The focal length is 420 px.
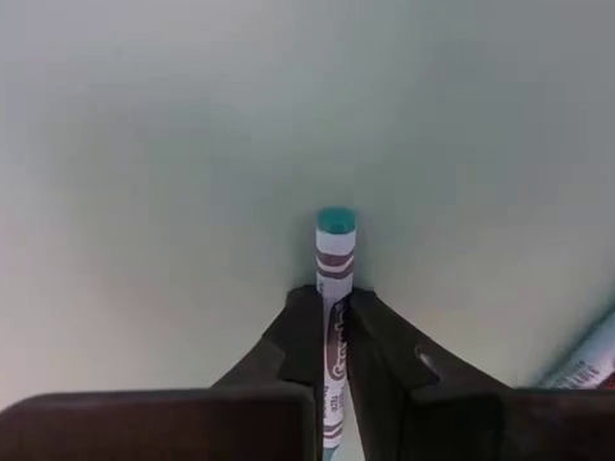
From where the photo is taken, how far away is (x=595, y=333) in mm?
105

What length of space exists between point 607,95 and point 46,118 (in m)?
0.106

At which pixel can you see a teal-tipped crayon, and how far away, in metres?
(333, 319), 0.085 metres

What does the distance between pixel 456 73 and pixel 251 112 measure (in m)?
0.038

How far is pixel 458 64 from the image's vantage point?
0.073 m

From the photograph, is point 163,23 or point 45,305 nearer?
point 163,23

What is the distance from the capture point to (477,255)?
0.094 metres

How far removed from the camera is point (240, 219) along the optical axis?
0.092 metres

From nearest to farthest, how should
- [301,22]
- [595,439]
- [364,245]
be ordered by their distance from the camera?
1. [595,439]
2. [301,22]
3. [364,245]

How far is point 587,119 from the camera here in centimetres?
7.7

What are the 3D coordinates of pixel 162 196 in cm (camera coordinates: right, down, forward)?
(-3.2, -0.7, 9.0)

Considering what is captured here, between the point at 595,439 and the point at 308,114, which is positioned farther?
the point at 308,114

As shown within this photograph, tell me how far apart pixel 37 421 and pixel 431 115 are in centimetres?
7.4

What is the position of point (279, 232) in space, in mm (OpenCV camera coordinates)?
(-6, 0, 93)

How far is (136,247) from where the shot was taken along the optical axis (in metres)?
0.097

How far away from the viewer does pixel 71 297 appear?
10.5 cm

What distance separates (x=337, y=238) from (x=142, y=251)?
4.6 cm

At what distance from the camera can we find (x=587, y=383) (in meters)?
0.109
